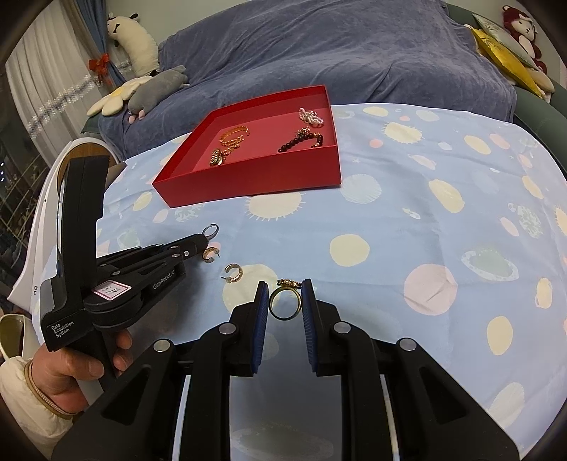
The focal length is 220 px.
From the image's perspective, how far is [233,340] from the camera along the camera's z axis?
74 millimetres

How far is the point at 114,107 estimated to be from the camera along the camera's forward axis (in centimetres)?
84.9

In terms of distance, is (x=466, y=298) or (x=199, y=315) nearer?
(x=466, y=298)

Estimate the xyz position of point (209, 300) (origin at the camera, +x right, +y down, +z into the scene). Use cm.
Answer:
(-6.6, 6.3, 18.1)

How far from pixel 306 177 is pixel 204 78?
126.8 cm

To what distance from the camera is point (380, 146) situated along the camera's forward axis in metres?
0.258

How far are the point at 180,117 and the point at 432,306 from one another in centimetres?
108.7

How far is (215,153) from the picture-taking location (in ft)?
1.021

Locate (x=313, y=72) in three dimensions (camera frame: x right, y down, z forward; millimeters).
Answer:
(112, -586, 655)

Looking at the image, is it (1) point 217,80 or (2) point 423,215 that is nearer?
(2) point 423,215

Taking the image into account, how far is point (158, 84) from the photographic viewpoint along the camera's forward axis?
90.0 cm

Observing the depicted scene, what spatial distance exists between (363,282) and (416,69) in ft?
2.886

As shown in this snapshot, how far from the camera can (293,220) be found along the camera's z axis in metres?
0.217

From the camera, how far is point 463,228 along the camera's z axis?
6.28 inches

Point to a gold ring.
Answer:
(285, 304)

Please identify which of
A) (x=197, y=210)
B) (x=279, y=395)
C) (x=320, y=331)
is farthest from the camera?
(x=197, y=210)

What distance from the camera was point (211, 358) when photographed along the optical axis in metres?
0.061

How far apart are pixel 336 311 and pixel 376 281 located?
0.082 meters
